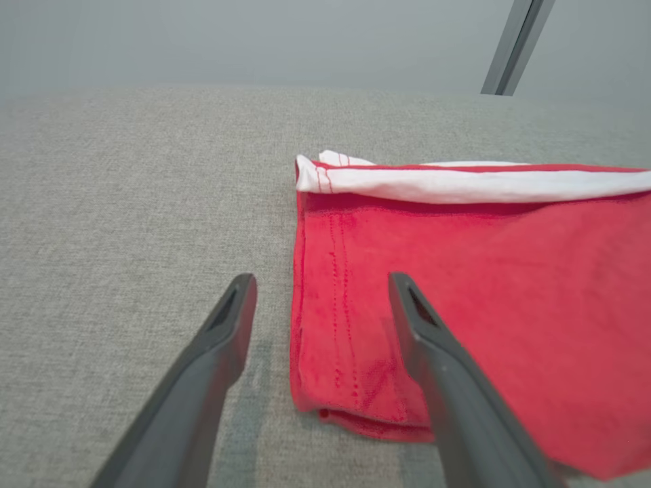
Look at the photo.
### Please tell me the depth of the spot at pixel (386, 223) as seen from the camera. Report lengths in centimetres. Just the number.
17.0

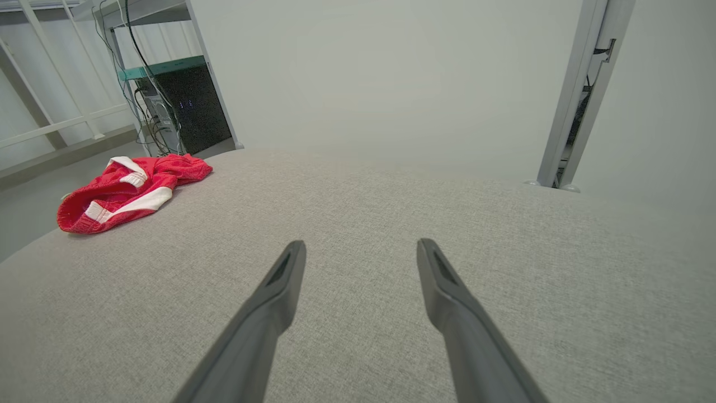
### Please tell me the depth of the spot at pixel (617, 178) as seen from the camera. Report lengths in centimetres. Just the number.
51.4

